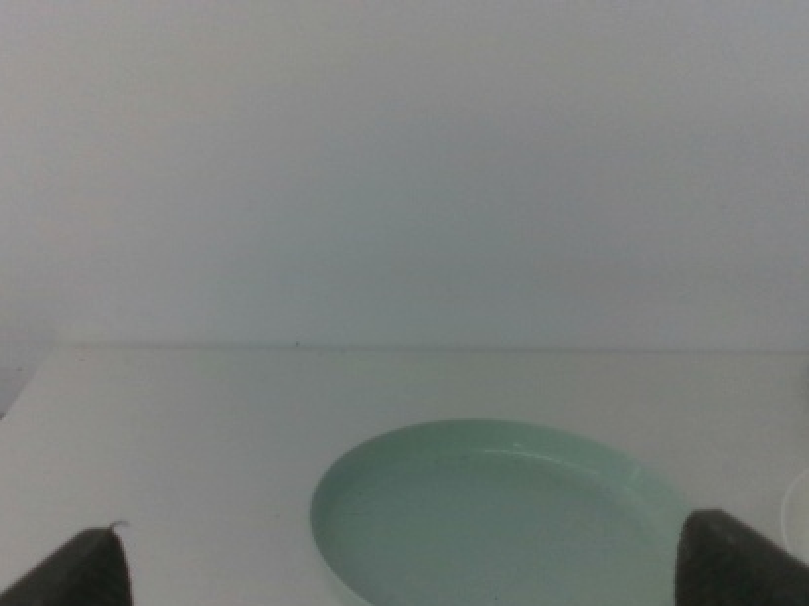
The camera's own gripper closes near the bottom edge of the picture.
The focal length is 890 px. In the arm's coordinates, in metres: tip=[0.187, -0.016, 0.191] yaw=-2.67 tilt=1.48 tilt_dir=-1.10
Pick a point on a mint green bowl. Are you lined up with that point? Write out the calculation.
Mint green bowl: at (496, 526)
Spot straight below the gripper: below the picture
Error right in the picture ≈ 0.067 m
Error up in the picture ≈ 0.271 m
Picture right, in the arm's axes = (cos(yaw), sin(yaw)) = (cos(-2.67), sin(-2.67)) = (-0.891, -0.454)
Picture up, in the arm's axes = (-sin(yaw), cos(yaw)) = (0.454, -0.891)
Move = error right × picture right + error up × picture up = 0.067 × (-0.891, -0.454) + 0.271 × (0.454, -0.891) = (0.063, -0.272) m
New position = tip + move = (0.187, -0.016) + (0.063, -0.272) = (0.250, -0.288) m
Distance to move = √(0.063² + (-0.272)²) = 0.279 m
Lined up (within 0.02 m)? 0.279 ≥ 0.02, so no
